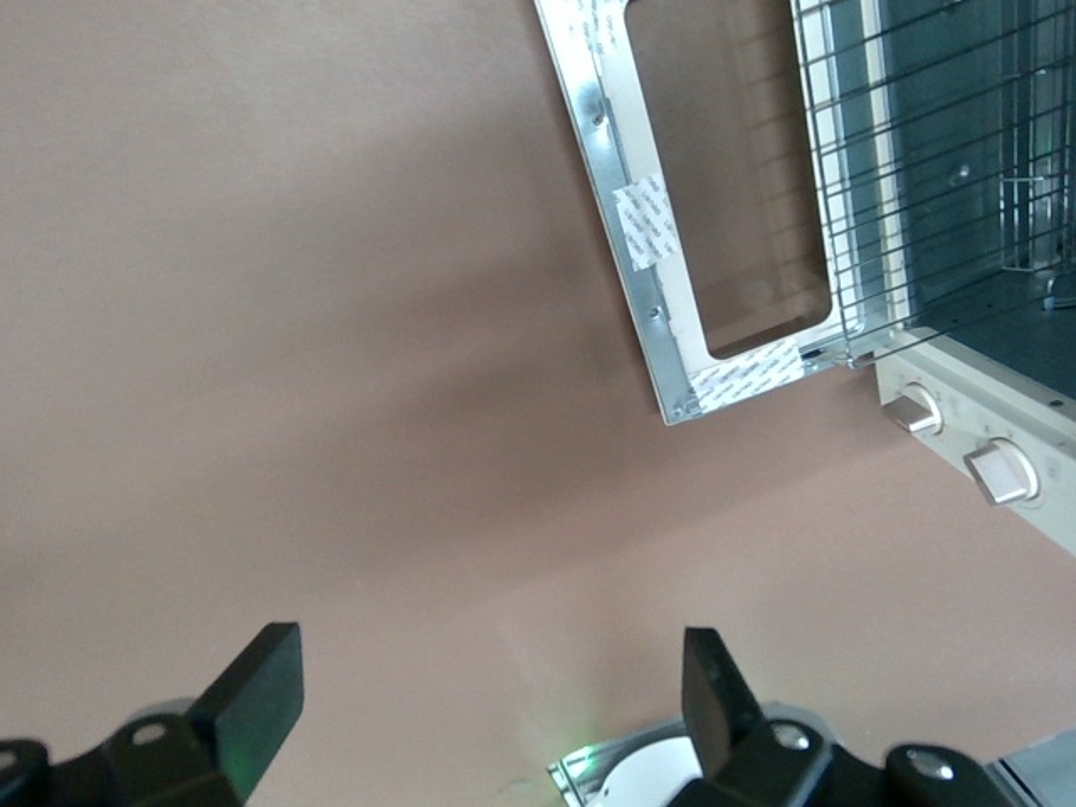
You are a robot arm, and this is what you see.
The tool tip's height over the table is 294 millimetres.
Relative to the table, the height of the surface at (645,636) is 0 millimetres.
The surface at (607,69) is 34 millimetres above the table.
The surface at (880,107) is 41 millimetres above the table.
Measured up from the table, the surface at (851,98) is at 41 millimetres.
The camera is 410 millimetres above the table.
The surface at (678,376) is 34 millimetres above the table.
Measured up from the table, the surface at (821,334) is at 37 millimetres.
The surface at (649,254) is 36 millimetres above the table.
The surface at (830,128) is 39 millimetres above the table.
